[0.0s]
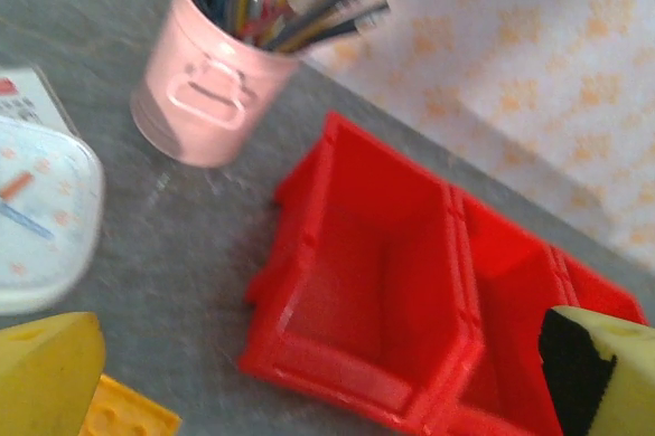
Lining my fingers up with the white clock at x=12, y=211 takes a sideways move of 15 cm left.
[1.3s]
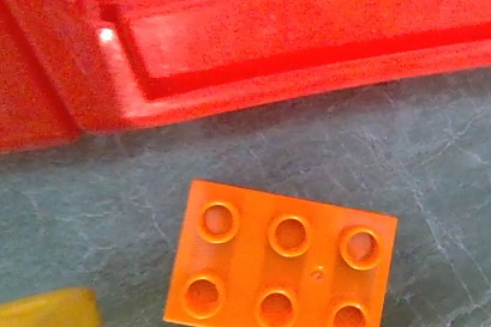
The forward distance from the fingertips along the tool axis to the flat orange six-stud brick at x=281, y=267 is 1 cm.
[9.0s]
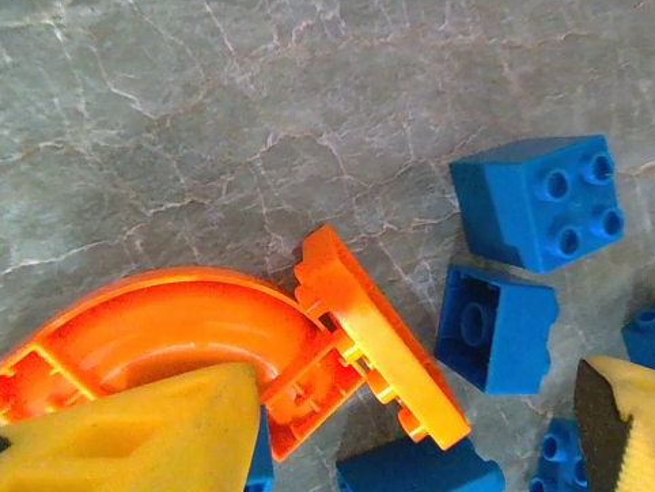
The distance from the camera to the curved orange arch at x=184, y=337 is 13 cm.
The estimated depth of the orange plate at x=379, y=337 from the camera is 13 cm.
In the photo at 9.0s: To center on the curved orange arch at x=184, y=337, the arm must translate left.
